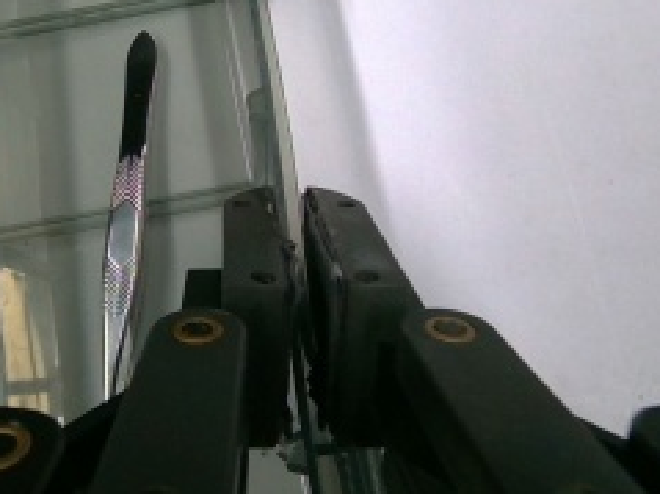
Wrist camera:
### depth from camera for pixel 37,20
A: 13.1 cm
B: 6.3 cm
A

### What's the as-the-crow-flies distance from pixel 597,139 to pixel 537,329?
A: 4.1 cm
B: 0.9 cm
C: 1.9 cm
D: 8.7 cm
A

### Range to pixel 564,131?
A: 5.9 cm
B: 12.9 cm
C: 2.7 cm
B

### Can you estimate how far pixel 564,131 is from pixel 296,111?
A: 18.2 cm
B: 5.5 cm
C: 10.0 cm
B

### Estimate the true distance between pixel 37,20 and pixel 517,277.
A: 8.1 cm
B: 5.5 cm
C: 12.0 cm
C

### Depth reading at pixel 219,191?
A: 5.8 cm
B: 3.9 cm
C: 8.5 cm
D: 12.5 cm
D

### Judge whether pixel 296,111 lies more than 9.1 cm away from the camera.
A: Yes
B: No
A

